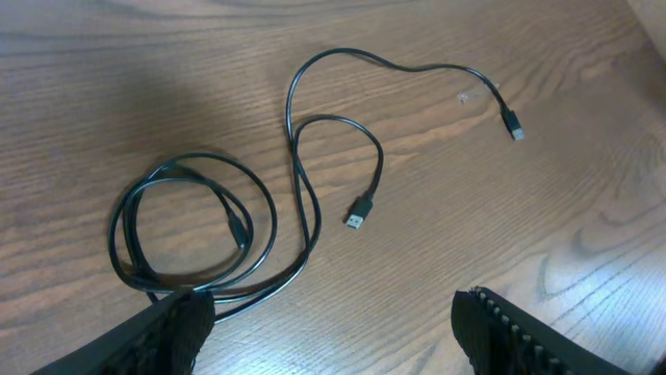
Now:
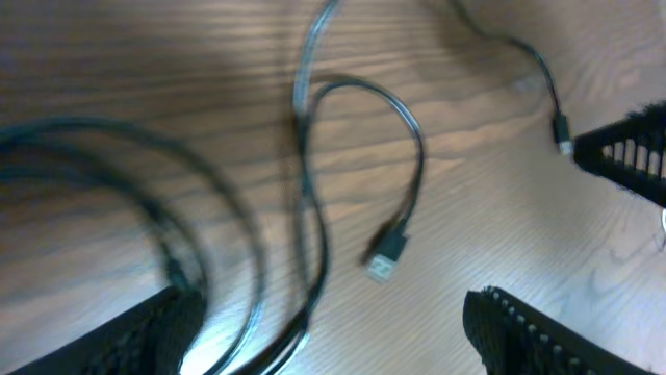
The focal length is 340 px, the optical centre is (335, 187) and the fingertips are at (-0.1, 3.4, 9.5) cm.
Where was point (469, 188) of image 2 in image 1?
[426, 171]
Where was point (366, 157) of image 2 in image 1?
[340, 159]
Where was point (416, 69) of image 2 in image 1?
[371, 101]
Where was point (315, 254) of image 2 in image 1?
[311, 216]
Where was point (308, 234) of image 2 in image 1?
[306, 205]
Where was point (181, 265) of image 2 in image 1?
[240, 220]
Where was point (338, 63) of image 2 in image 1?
[314, 108]
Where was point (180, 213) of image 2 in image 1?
[231, 193]
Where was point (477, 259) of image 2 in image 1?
[442, 220]
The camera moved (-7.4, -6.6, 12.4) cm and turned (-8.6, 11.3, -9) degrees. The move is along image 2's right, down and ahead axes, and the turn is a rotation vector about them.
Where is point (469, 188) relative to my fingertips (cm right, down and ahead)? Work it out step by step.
In image 1: (426, 171)
Lens distortion: small
Without the rotation = (426, 171) rotated by (8.6, -11.3, 9) degrees = (363, 130)
Disparity in x = 363 - 469 = -106 px
Pixels from centre = 363 - 335 = 28 px
Depth = (focal length * move right - pixels from centre * move ahead) / disparity = (340 * (-7.4) - 28 * 12.4) / (-106) = (-2516 - 347.2) / (-106) = -2863.2 / (-106) = 27.0 cm
Right of the camera = (x - centre x) * depth / focal length = (469 - 335) * 27.0 / 340 = 10.6 cm
Down from the camera = (y - centre y) * depth / focal length = (188 - 187) * 27.0 / 340 = 0.1 cm
From the fingertips = (right, down, depth) - fingertips = (10.6, 0.1, 27.0) - (-0.1, 3.4, 9.5) = (10.7, -3.3, 17.5) cm
Between the fingers? no
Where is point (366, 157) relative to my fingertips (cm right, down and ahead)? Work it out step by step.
In image 1: (340, 159)
Lens distortion: small
Without the rotation = (340, 159) rotated by (8.6, -11.3, 9) degrees = (280, 102)
Disparity in x = 280 - 366 = -86 px
Pixels from centre = 280 - 335 = -55 px
Depth = (focal length * move right - pixels from centre * move ahead) / disparity = (340 * (-7.4) - (-55) * 12.4) / (-86) = (-2516 - (-682)) / (-86) = -1834 / (-86) = 21.3 cm
Right of the camera = (x - centre x) * depth / focal length = (366 - 335) * 21.3 / 340 = 1.9 cm
Down from the camera = (y - centre y) * depth / focal length = (157 - 187) * 21.3 / 340 = -1.9 cm
From the fingertips = (right, down, depth) - fingertips = (1.9, -1.9, 21.3) - (-0.1, 3.4, 9.5) = (2.0, -5.3, 11.8) cm
Between the fingers? no
